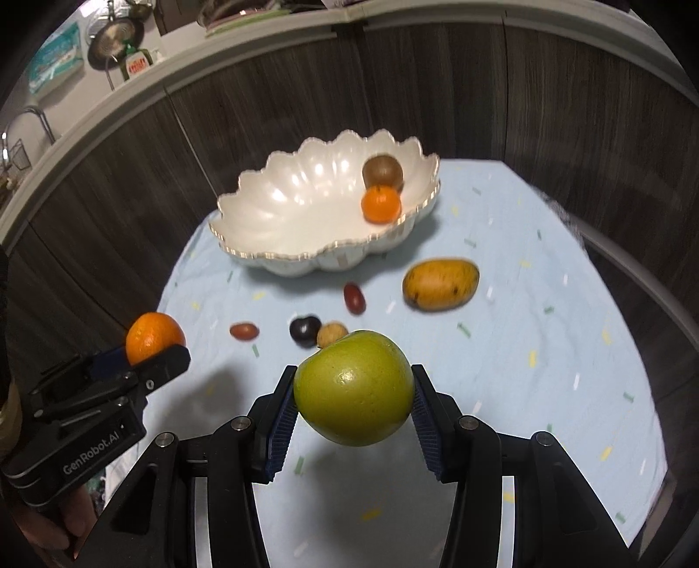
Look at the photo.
Q: Do you know how wide the orange @ (x=382, y=200) is in mm? Digits only.
A: 46
Q: Depth estimate for the bowl, please. [mm] Digits only.
A: 360
Q: What is the true 3D distance from the bowl @ (x=292, y=217) to the orange @ (x=382, y=200) in mm? Digits only.
A: 139
Q: How much distance separates the camera from the orange @ (x=382, y=200) in mm? Digits only.
A: 288
